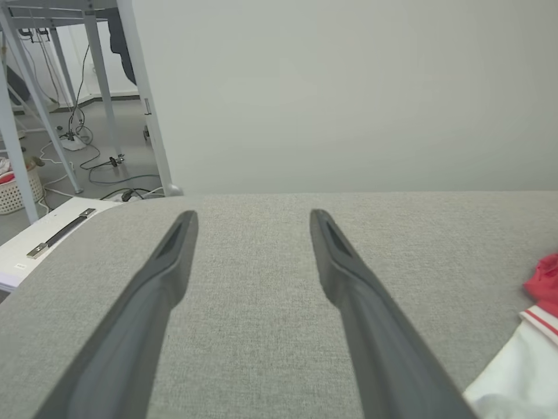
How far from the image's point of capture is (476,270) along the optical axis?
277 mm

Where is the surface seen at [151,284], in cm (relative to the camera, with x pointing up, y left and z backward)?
(-1.9, 3.3, -7.0)

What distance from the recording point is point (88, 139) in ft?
5.592

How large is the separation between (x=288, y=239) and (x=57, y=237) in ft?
2.043

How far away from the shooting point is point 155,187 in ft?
3.976

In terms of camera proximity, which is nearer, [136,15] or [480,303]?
[480,303]

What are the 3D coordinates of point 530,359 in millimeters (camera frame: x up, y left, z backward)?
(-102, -171, -209)

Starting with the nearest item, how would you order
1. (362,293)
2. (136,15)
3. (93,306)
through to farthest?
(362,293)
(93,306)
(136,15)

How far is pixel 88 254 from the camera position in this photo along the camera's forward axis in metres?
0.313

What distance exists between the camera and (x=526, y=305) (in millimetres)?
246

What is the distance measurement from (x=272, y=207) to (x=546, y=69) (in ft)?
1.763

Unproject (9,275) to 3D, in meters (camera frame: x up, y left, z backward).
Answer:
(-0.143, 0.572, -0.525)

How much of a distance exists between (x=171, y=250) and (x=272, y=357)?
16.0cm

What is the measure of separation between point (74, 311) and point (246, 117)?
461 mm

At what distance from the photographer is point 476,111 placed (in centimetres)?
55.7

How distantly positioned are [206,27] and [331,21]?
220mm

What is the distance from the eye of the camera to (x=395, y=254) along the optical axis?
29.8 centimetres

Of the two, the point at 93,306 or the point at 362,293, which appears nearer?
the point at 362,293

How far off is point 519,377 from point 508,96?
52.7cm

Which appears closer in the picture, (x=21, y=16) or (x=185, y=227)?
(x=185, y=227)

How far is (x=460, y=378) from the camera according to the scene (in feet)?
0.654

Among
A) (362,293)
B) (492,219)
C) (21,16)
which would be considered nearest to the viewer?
(362,293)

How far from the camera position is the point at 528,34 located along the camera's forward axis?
48.2cm
